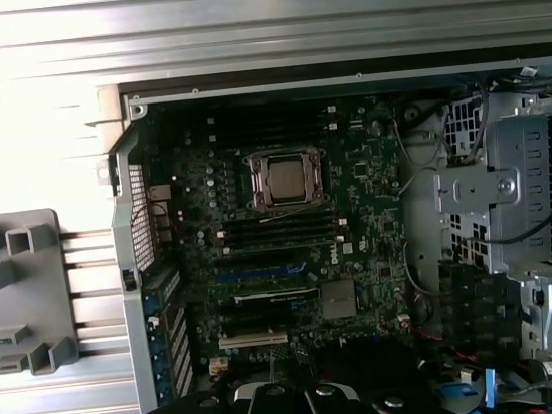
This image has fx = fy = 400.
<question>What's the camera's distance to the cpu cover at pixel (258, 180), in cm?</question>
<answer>48.4 centimeters</answer>
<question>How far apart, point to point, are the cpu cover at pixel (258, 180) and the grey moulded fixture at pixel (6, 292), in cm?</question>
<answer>35.4 centimeters</answer>
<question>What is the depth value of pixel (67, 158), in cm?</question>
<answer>48.9 centimeters</answer>
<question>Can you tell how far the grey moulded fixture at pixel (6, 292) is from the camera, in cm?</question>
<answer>49.7 centimeters</answer>
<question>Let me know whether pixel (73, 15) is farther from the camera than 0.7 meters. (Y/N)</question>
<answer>N</answer>
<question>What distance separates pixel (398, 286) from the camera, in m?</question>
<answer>0.514 meters</answer>
